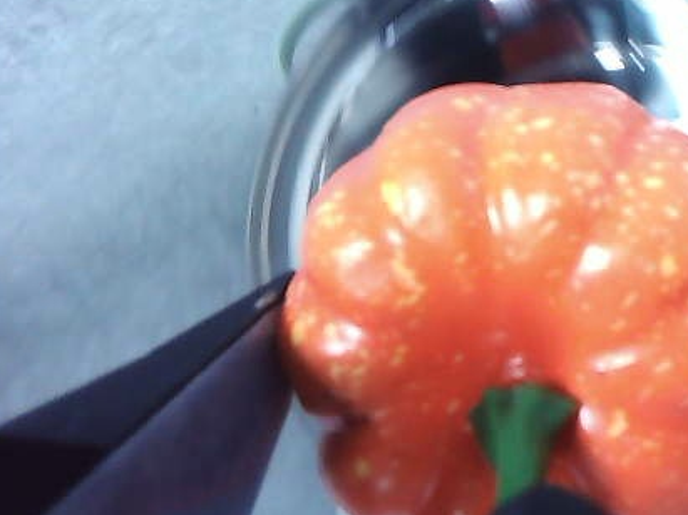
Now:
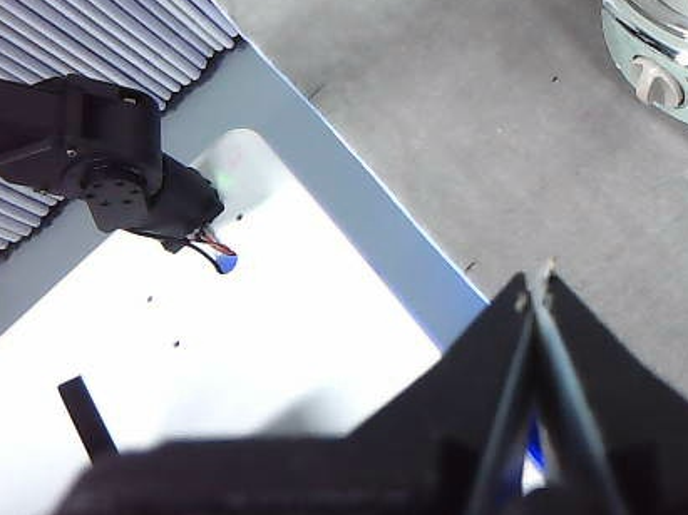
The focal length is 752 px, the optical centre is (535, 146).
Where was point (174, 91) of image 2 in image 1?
out of view
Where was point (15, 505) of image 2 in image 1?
out of view
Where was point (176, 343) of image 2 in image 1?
out of view
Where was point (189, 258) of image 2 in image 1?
out of view
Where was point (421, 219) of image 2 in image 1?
out of view
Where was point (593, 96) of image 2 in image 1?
hidden
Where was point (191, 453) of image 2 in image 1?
on the gripper
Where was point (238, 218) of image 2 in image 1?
out of view
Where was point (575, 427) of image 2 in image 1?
on the gripper
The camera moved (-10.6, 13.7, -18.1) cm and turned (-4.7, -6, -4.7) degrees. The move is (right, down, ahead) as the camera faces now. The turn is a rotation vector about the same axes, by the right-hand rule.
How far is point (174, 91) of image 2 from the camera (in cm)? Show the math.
Same point in image 1: out of view, so can't triangulate
Estimated depth ≈ 160.3 cm
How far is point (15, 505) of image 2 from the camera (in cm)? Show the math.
Same point in image 1: out of view, so can't triangulate
Estimated depth ≈ 55.0 cm
